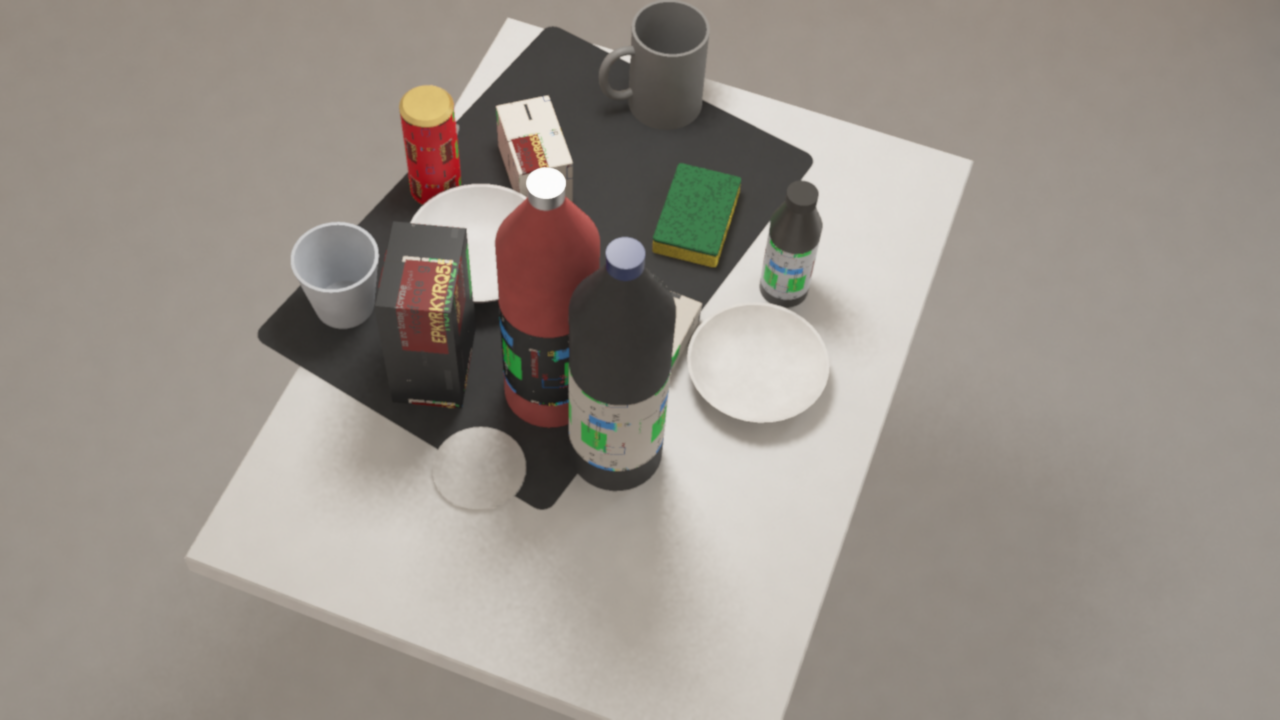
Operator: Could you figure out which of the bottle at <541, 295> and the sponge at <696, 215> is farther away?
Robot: The sponge
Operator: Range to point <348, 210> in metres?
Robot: 2.48 metres
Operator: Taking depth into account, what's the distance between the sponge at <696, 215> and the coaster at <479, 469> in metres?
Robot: 0.35 metres
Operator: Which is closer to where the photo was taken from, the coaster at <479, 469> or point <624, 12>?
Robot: The coaster at <479, 469>
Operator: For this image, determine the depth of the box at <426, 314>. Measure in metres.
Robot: 1.33 metres
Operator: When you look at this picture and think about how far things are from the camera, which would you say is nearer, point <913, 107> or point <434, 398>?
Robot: Point <434, 398>
